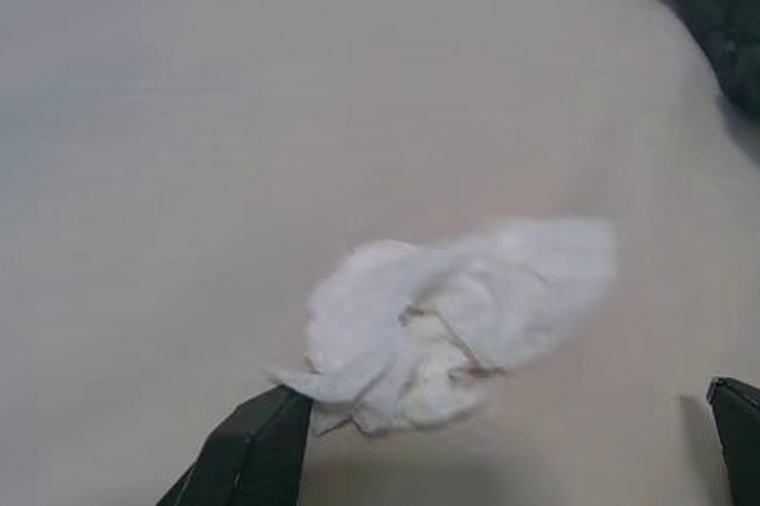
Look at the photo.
is the small white tissue thinner than 8.4 cm across
Reply YES or NO.
Answer:
YES.
